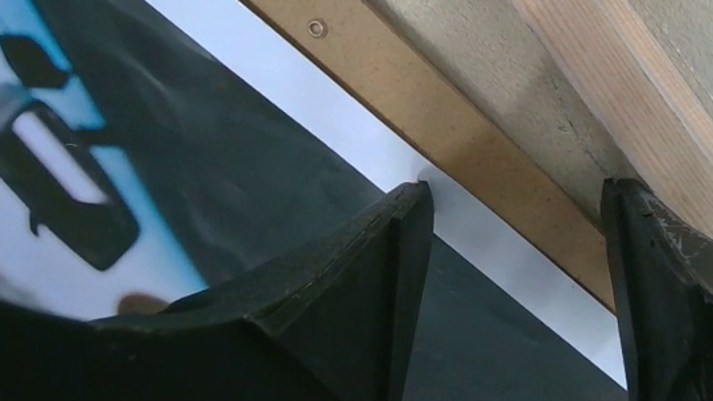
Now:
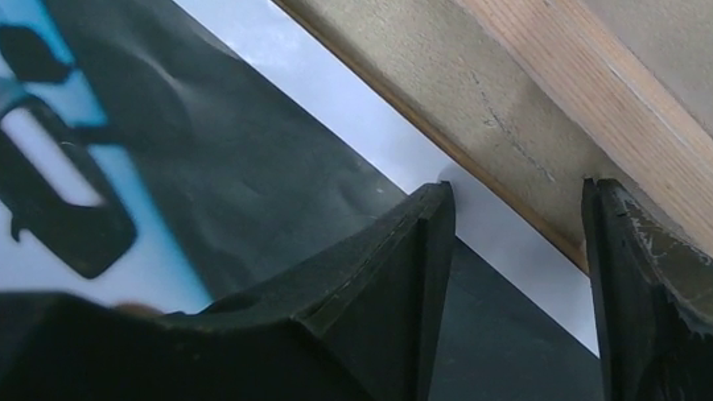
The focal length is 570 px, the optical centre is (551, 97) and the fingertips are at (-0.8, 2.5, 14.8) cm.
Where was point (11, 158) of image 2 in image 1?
[23, 159]
